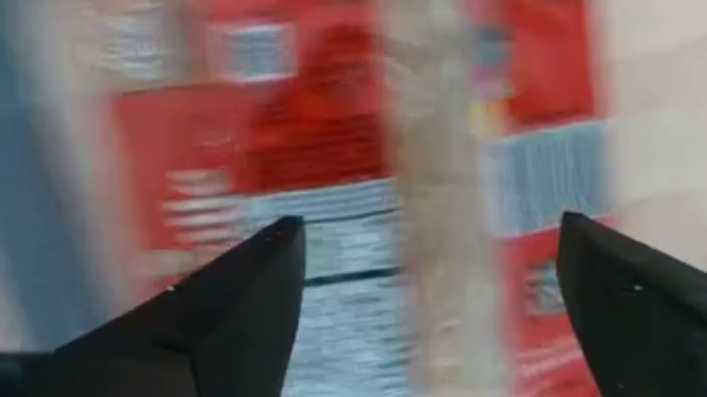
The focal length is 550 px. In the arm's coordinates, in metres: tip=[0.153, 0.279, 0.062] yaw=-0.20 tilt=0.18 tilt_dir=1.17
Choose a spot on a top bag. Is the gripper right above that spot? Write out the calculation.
Top bag: pixel (348, 148)
Going straight down, the gripper lands at: (411, 179)
Gap right in the image ≈ -0.019 m
Gap up in the image ≈ 0.010 m
Image right, in the arm's axes = (cos(yaw), sin(yaw)) = (cos(-0.20), sin(-0.20)) = (0.980, -0.199)
Image up, in the arm's axes = (-sin(yaw), cos(yaw)) = (0.199, 0.980)
Move = gap right × image right + gap up × image up = -0.019 × (0.980, -0.199) + 0.010 × (0.199, 0.980) = (-0.017, 0.014) m
Goal = tip + move = (0.153, 0.279) + (-0.017, 0.014) = (0.136, 0.293) m
Distance to move = √((-0.017)² + 0.014²) = 0.022 m
Lined up (within 0.02 m)? 0.022 ≥ 0.02, so no
